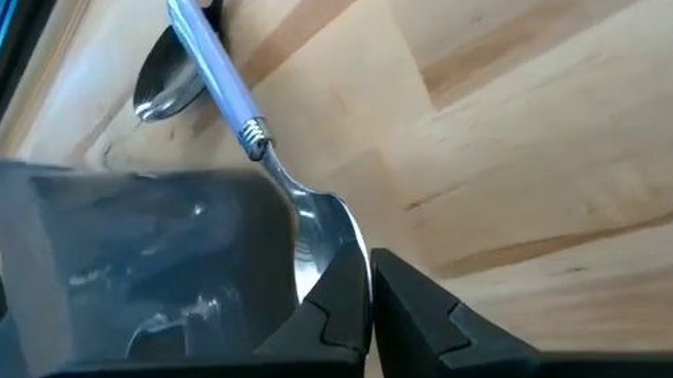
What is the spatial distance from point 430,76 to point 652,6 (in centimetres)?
5.2

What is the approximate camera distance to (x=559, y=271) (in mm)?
109

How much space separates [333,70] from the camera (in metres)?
0.146

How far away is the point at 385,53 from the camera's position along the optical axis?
13.2 centimetres

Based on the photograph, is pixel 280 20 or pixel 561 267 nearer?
pixel 561 267

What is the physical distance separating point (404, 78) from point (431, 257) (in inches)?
2.14

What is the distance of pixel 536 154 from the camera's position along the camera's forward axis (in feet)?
0.358

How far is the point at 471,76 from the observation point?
11.7 cm

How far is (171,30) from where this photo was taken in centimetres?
17.6

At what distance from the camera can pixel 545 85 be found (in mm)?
106

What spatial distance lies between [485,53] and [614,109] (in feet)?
0.110

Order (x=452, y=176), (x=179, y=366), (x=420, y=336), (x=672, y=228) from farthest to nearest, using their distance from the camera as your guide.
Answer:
(x=452, y=176), (x=672, y=228), (x=420, y=336), (x=179, y=366)

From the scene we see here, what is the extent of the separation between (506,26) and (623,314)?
0.075 m

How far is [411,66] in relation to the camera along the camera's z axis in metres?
0.127

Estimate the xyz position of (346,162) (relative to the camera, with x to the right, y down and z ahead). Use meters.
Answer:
(0.003, -0.009, 0.147)

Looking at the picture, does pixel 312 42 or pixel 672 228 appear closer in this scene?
pixel 672 228

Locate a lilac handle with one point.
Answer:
[213,61]

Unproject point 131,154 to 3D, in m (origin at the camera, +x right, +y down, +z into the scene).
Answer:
(-0.114, -0.020, 0.241)
